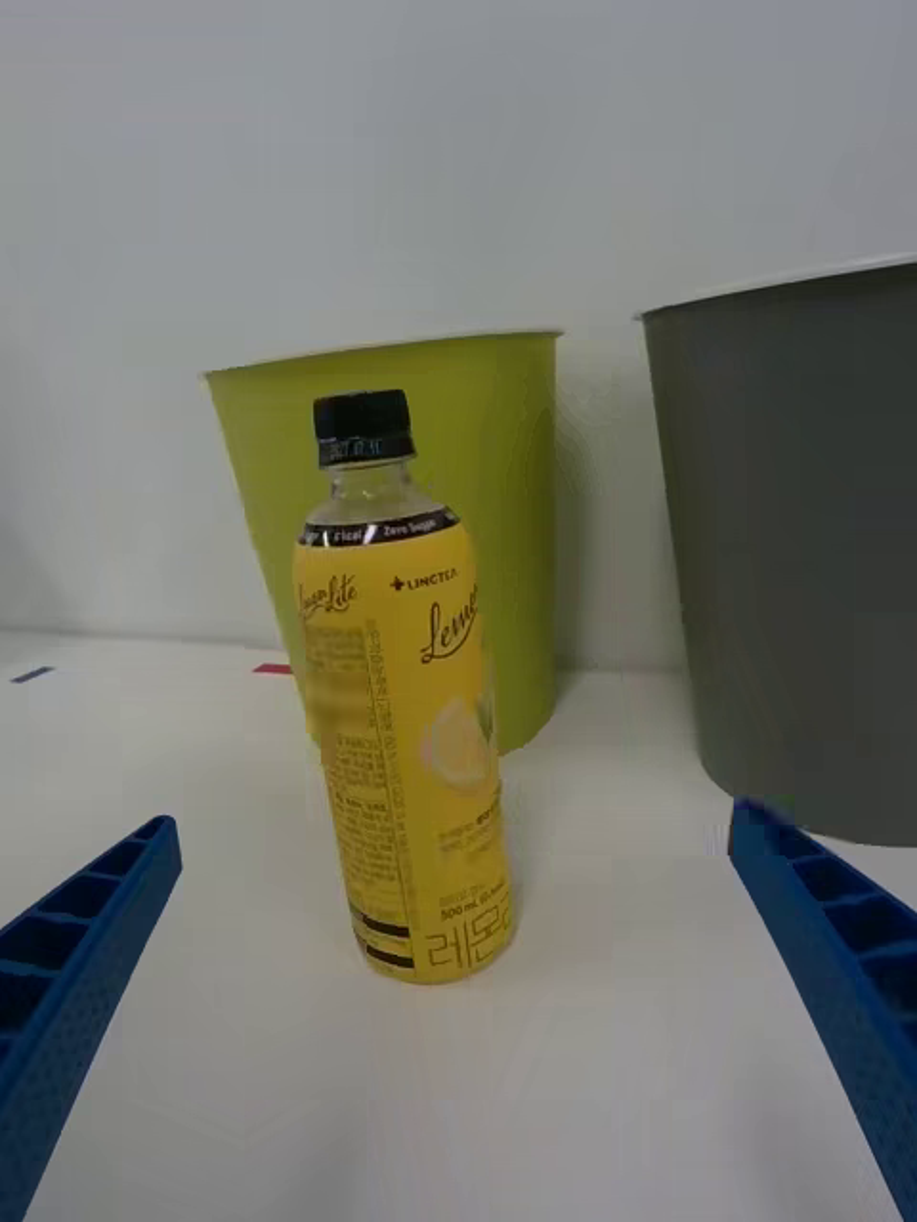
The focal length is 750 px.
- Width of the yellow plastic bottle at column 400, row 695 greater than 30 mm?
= yes
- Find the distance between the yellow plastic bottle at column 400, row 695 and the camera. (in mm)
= 234
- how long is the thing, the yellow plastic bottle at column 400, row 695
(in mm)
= 206
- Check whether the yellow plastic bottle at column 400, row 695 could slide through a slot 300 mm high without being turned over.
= yes
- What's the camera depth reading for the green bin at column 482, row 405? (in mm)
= 363
